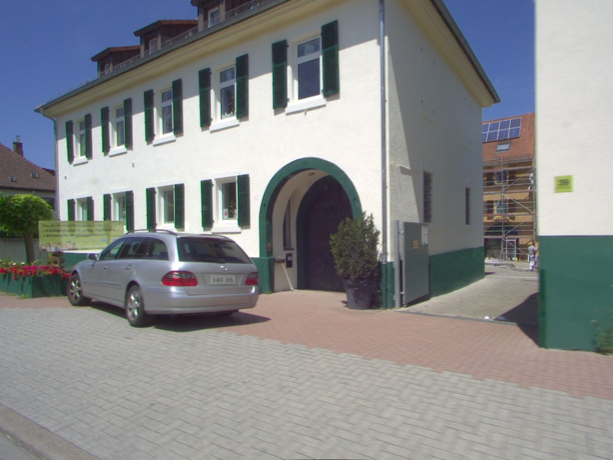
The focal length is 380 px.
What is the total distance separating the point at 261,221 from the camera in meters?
11.6

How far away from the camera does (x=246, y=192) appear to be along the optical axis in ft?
38.9

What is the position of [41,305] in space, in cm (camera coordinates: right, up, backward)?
(-545, -150, -805)

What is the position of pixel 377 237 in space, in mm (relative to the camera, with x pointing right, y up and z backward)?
(1666, -166, -8736)

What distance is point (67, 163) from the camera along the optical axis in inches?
762

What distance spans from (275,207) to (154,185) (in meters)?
5.91

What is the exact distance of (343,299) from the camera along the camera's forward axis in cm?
1035

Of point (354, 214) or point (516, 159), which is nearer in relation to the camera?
point (354, 214)

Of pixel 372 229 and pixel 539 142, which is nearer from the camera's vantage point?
pixel 539 142

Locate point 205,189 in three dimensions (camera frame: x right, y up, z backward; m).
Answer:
(-3.43, 1.33, -13.05)

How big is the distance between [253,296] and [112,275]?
2.51 m

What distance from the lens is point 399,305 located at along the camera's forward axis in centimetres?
911

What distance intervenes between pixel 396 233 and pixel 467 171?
813 centimetres

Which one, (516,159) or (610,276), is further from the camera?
(516,159)

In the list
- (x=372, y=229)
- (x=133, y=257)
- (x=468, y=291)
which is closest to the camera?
(x=133, y=257)

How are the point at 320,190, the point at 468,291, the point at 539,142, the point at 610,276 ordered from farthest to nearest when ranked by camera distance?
the point at 468,291 → the point at 320,190 → the point at 539,142 → the point at 610,276

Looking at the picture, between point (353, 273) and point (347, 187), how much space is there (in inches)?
94.5

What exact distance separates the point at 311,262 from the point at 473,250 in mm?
7812

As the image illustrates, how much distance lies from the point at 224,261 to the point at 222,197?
250 inches

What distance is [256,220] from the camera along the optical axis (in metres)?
11.8

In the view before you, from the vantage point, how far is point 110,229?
1131 centimetres

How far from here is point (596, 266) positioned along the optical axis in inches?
178

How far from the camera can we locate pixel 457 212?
14056mm
